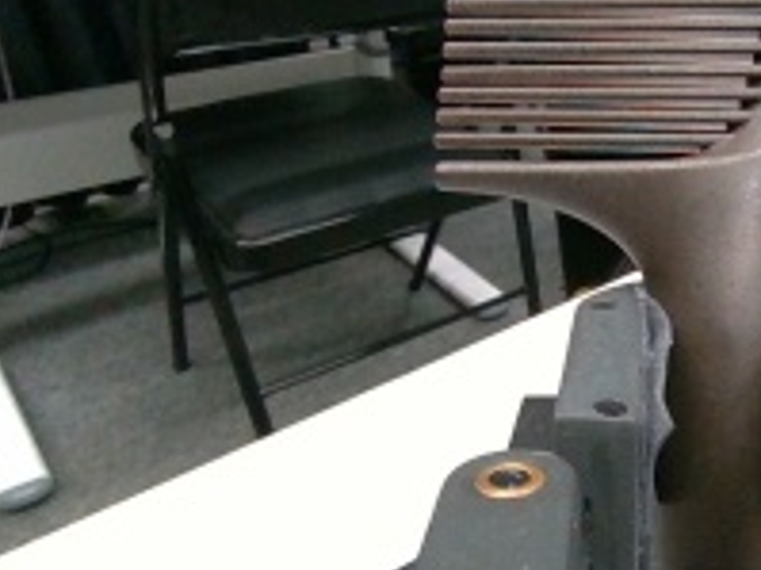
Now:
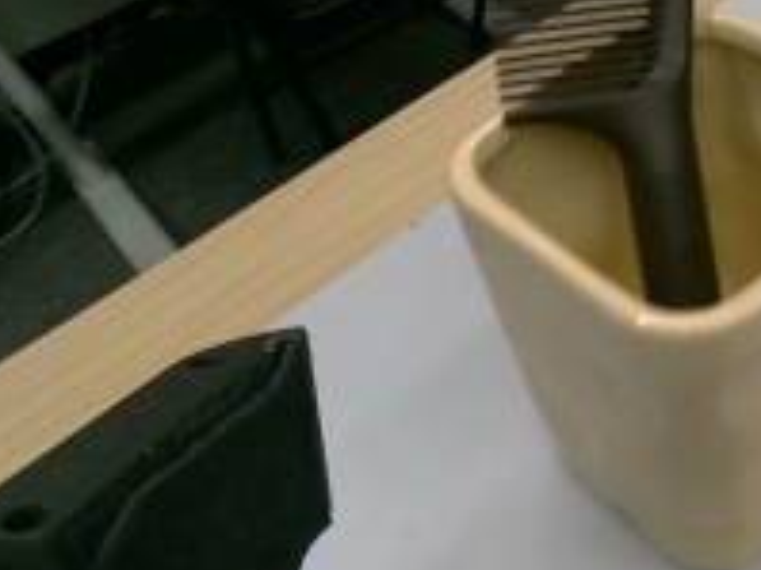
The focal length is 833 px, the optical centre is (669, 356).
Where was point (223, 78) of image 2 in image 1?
[145, 273]
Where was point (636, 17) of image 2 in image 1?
moved
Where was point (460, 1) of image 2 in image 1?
[410, 243]
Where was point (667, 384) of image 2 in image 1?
out of view
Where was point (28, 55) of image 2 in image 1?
out of view
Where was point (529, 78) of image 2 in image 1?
moved
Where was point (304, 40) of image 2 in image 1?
[239, 265]
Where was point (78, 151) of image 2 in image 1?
out of view
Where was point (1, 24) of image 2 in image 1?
out of view
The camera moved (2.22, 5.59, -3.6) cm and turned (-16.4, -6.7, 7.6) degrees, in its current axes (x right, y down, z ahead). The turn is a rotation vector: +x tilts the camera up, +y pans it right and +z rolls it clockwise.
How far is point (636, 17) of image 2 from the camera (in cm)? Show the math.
Same point in image 1: it moved, so can't triangulate
Depth ≈ 17.7 cm
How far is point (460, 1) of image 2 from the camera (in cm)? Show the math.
Same point in image 1: (410, 243)
Lens distortion: small
Without the rotation = (410, 243) rotated by (16.4, 6.7, -7.6) degrees = (469, 23)
Shift in y = 23 - 1 = 22 px
Pixels from centre = 23 - 356 = -333 px
Depth = (focal length · move down - pixels from centre · move ahead) / shift = (833 · 5.59 - (-333) · (-3.6)) / 22 = (4656.47 - 1198.8) / 22 = 3457.67 / 22 = 157.2 cm
